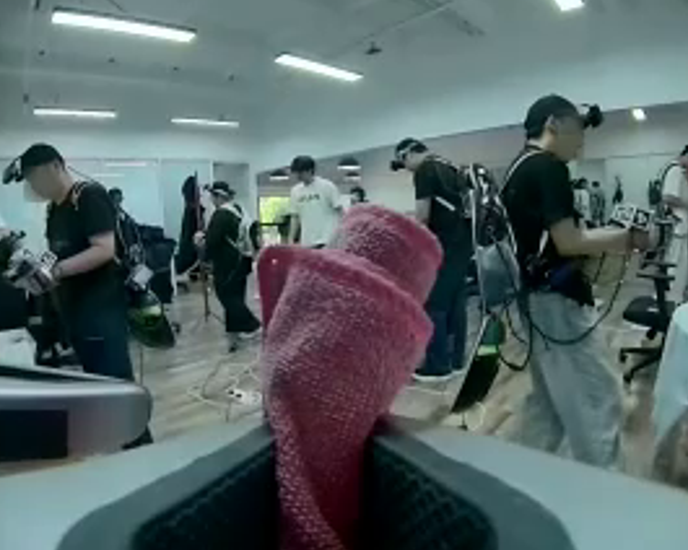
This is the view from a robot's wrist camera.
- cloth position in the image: 320,418
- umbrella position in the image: Not in this picture.
